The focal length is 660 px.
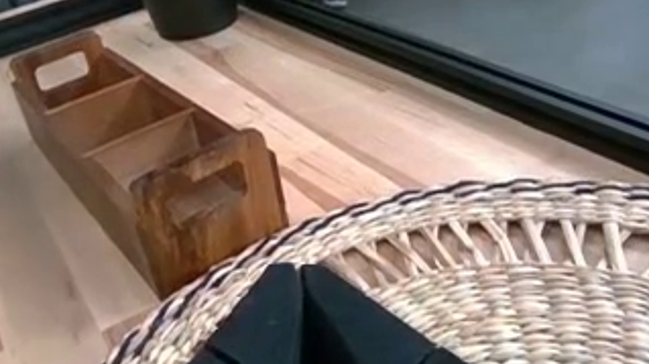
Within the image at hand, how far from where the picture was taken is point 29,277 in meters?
0.344

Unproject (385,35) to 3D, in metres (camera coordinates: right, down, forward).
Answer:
(0.046, -0.115, 0.527)

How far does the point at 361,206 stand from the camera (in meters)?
0.355

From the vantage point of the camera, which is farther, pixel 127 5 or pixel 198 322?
pixel 127 5

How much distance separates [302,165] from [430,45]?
15.8 cm

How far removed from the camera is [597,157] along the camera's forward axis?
14.67 inches

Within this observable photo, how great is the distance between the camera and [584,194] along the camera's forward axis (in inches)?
13.32

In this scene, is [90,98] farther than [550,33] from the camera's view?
No

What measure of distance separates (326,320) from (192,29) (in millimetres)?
579

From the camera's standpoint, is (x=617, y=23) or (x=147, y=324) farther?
(x=617, y=23)

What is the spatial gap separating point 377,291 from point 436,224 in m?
0.054

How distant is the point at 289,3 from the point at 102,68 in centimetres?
21.6

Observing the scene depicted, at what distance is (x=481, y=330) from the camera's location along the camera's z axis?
275mm

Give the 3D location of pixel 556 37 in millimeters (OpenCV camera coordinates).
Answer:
(834, -528, 2511)

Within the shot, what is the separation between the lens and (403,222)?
13.35 inches

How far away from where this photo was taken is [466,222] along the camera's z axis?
334 millimetres

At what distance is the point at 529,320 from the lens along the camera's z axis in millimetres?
277
